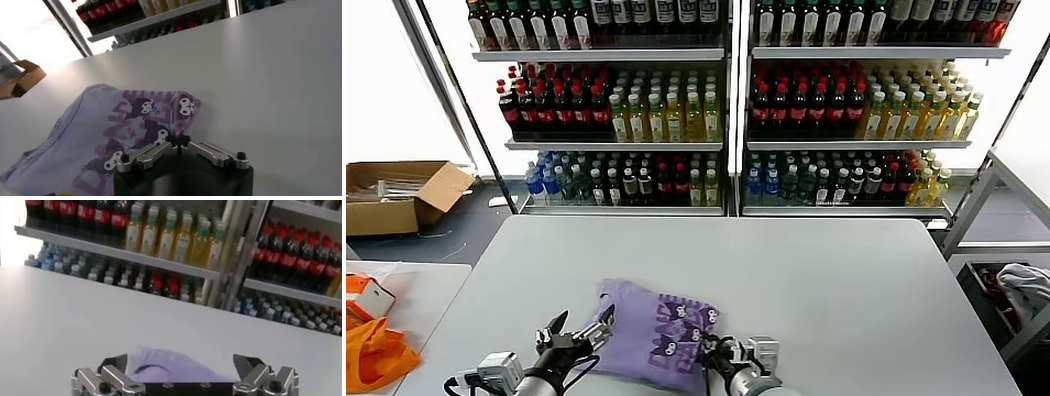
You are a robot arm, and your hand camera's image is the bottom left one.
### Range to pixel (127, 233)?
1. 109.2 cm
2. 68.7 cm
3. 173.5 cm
1

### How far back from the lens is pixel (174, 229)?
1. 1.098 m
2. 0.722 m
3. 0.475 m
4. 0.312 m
1

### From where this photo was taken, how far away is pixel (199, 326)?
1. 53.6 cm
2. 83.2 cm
1

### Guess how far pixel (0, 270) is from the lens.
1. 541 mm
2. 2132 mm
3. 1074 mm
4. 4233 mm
1

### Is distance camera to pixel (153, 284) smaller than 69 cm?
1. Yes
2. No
2

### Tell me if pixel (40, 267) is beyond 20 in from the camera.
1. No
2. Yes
2

